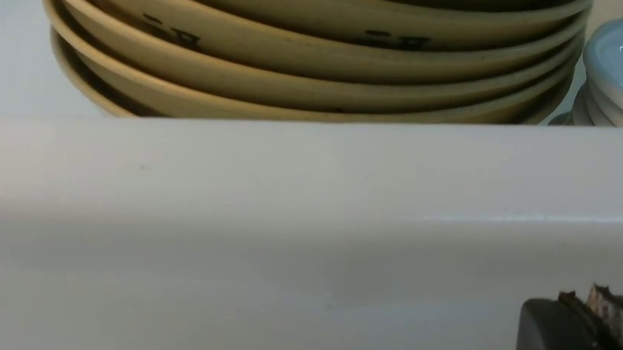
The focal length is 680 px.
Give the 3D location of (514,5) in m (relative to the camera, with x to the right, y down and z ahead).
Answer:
(0.063, -0.053, 0.211)

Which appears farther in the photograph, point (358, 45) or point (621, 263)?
point (358, 45)

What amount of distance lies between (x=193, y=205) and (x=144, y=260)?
0.049 feet

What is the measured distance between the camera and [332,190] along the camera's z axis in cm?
11.7

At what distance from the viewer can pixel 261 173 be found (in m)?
0.119

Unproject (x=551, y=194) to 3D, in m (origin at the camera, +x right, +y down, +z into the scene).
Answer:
(0.041, 0.003, 0.116)

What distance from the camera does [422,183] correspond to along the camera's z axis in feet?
0.388

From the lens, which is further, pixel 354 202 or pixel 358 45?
pixel 358 45

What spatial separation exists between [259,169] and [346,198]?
0.017 m

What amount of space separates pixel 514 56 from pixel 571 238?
0.377 ft

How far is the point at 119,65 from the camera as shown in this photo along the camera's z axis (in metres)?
0.232

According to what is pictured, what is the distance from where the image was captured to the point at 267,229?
0.374 ft

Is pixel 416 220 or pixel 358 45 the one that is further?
pixel 358 45

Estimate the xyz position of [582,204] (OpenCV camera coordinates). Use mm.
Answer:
(46, 5, 115)

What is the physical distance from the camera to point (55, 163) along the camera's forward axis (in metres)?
0.120

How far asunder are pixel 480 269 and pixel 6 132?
0.290 ft

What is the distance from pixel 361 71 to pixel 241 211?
105mm

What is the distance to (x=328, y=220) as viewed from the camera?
114 millimetres

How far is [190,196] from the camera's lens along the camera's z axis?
0.379ft

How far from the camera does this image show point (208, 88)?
0.723 feet
